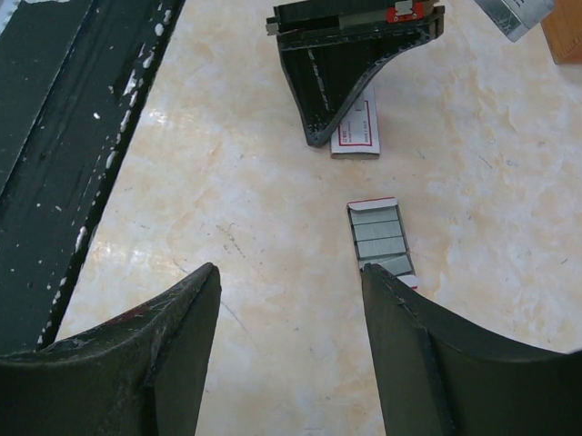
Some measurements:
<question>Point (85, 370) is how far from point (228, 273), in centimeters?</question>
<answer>Approximately 22.9 centimeters.</answer>
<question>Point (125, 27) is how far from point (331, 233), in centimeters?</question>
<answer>Approximately 24.6 centimeters.</answer>
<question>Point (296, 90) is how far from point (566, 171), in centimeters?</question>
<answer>Approximately 24.9 centimeters.</answer>
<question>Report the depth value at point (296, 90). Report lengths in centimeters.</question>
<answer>Approximately 28.4 centimeters.</answer>
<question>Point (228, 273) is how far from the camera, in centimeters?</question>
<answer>Approximately 28.5 centimeters.</answer>
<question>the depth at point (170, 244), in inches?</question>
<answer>Approximately 11.3 inches.</answer>
